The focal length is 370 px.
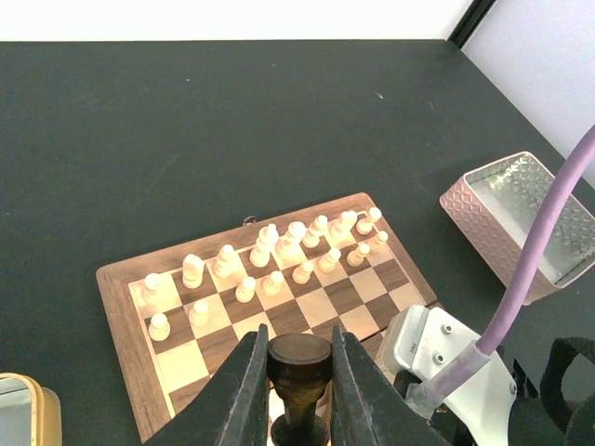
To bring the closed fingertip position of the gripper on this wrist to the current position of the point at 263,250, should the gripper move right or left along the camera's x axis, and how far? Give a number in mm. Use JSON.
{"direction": "left", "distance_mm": 31}

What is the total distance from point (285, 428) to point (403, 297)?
0.946ft

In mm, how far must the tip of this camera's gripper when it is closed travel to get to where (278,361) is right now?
12

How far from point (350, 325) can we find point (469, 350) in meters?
0.17

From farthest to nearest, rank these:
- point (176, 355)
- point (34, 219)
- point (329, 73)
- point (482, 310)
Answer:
1. point (329, 73)
2. point (482, 310)
3. point (34, 219)
4. point (176, 355)

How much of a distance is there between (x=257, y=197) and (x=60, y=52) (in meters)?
0.31

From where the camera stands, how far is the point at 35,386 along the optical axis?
8.53 inches

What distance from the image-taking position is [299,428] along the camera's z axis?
0.09 m

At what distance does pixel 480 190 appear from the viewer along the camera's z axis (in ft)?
1.73

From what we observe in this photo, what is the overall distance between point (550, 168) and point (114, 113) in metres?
0.68

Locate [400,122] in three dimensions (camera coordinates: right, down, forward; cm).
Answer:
(15.8, -16.1, 56.7)

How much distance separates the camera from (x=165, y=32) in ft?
1.73

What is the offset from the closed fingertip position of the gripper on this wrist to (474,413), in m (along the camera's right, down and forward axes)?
(0.089, 0.063, 0.089)

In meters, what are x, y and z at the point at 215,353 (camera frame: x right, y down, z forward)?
(-0.065, 0.100, 0.283)

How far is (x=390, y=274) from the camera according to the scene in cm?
37.2

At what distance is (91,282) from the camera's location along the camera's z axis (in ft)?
1.01

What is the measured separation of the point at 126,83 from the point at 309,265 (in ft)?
1.07

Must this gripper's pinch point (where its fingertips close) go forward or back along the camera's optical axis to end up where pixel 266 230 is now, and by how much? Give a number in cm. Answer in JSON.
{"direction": "forward", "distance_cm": 20.1}

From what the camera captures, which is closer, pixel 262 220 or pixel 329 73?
pixel 262 220

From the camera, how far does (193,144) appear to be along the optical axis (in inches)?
16.57

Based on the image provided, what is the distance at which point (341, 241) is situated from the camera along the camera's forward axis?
37.7 cm

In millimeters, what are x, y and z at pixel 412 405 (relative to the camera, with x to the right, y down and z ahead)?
(58, 91, 183)

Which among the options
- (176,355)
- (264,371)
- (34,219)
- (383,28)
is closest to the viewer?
(264,371)

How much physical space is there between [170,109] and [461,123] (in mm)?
471

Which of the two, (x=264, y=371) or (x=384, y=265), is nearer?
(x=264, y=371)

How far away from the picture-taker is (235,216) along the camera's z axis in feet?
1.26
